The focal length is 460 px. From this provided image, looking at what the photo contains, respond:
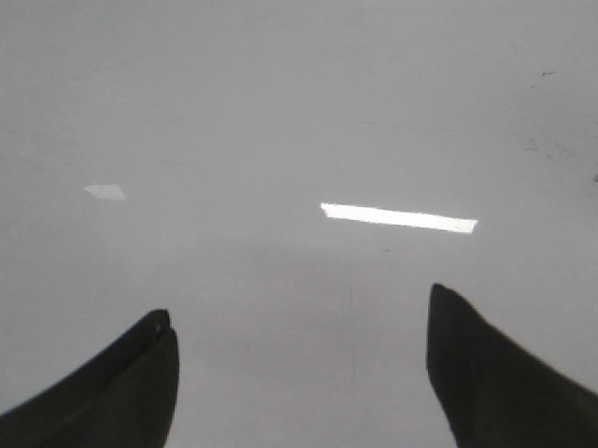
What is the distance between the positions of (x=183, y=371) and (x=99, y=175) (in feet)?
0.587

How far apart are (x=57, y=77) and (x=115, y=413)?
39.9 centimetres

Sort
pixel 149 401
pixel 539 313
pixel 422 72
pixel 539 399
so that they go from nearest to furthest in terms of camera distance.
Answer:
1. pixel 539 399
2. pixel 149 401
3. pixel 539 313
4. pixel 422 72

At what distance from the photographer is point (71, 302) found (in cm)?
39.2

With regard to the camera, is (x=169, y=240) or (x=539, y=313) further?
(x=169, y=240)

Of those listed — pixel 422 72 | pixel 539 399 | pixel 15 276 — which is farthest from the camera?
pixel 15 276

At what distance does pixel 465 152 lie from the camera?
0.361 meters

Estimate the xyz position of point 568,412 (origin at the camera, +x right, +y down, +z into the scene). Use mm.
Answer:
(40, 29, 67)

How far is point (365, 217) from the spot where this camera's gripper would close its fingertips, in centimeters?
25.6

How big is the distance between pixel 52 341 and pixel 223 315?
0.150 metres

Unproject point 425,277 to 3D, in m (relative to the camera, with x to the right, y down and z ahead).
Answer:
(0.100, 0.050, 0.356)

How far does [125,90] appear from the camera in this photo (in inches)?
15.62

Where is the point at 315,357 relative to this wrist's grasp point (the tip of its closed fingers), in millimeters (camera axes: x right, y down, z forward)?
(12, 81, 245)

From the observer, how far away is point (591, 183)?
1.147 ft

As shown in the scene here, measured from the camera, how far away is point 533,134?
0.357 m

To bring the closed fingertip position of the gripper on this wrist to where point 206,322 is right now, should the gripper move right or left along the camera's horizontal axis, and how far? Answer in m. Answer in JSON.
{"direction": "left", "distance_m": 0.075}

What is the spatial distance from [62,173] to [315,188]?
219 mm

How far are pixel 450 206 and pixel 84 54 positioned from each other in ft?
1.097

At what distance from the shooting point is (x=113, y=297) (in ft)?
1.269

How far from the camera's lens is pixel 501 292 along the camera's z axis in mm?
349

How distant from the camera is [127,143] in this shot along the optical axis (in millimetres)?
393

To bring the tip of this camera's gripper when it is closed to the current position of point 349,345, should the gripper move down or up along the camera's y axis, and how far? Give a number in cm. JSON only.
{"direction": "down", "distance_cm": 7.1}

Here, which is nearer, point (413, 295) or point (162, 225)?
point (413, 295)

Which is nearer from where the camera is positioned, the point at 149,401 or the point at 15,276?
the point at 149,401

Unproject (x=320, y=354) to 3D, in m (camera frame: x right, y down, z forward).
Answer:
(0.020, 0.111, 0.362)

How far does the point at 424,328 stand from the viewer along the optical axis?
354 millimetres

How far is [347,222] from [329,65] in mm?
130
